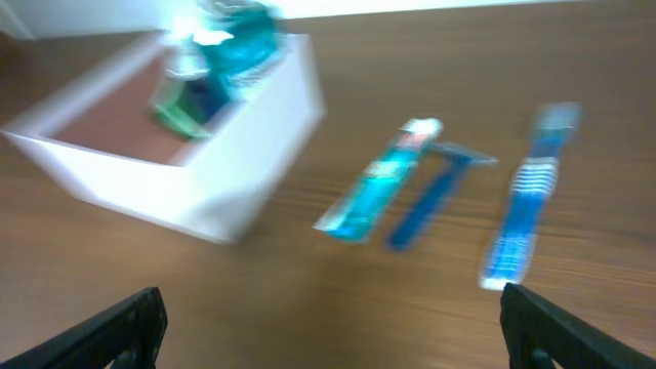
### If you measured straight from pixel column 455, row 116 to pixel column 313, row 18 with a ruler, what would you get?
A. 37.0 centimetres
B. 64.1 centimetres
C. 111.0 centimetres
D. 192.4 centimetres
A. 37.0 centimetres

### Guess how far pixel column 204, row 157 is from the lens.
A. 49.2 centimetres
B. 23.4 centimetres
B. 23.4 centimetres

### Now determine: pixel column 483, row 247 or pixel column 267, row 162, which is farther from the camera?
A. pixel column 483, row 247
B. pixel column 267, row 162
B. pixel column 267, row 162

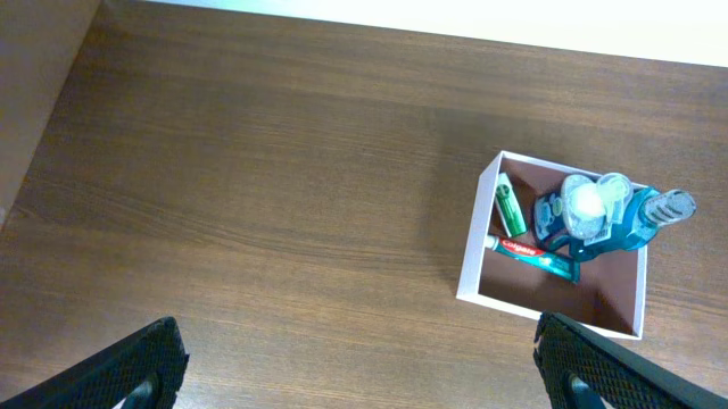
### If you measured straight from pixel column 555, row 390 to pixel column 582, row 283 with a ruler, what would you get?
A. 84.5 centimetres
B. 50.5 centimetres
B. 50.5 centimetres

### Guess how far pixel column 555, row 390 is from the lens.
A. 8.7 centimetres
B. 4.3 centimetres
A. 8.7 centimetres

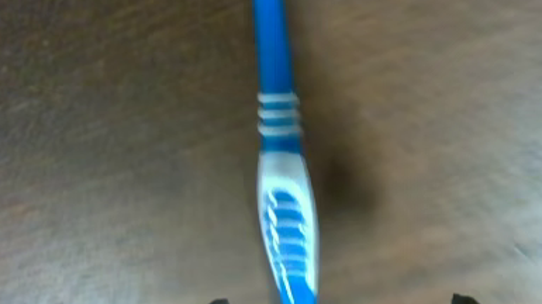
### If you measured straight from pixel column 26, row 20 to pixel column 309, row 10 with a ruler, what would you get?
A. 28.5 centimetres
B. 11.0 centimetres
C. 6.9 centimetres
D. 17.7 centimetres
C. 6.9 centimetres

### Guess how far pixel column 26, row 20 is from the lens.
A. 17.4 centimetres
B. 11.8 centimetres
B. 11.8 centimetres

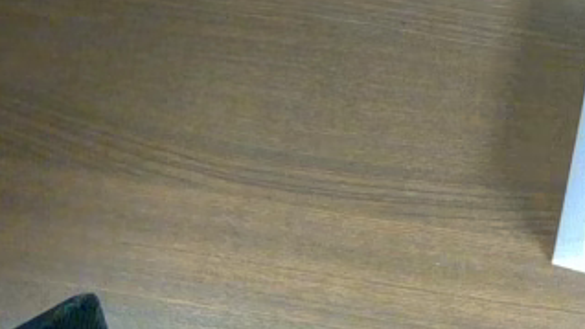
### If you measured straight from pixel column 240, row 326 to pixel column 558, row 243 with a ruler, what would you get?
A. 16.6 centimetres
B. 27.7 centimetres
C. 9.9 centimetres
B. 27.7 centimetres

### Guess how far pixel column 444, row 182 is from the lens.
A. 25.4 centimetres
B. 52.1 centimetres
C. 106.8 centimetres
B. 52.1 centimetres

